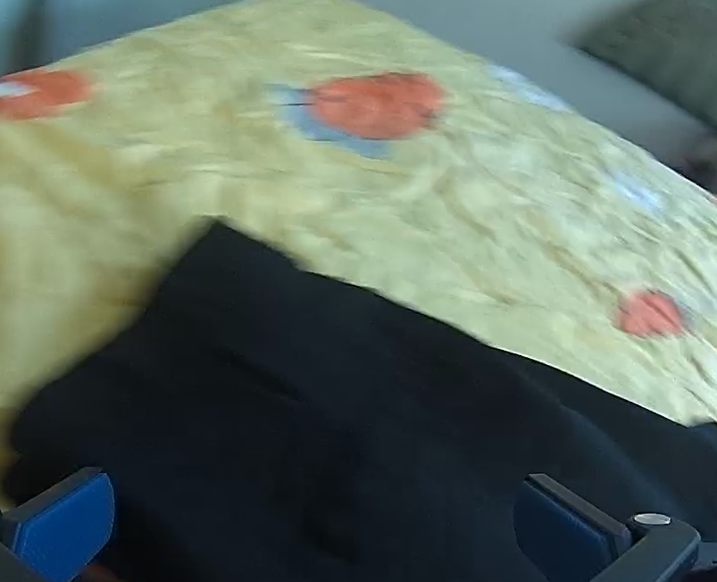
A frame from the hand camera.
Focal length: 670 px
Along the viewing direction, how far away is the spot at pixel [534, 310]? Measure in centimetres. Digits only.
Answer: 37.6
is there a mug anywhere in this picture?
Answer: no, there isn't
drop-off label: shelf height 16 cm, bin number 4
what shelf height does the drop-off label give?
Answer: 16 cm
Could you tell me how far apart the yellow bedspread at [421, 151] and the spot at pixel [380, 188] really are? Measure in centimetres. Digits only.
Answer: 7.7
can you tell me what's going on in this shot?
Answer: a gripper with blue pads is over some dark fabric lying on a yellow patterned cloth that looks like a bedspread.
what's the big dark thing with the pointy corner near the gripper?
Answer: it's a piece of black fabric, maybe a garment.
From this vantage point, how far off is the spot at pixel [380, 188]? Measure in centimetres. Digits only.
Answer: 40.9
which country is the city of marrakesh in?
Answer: morocco
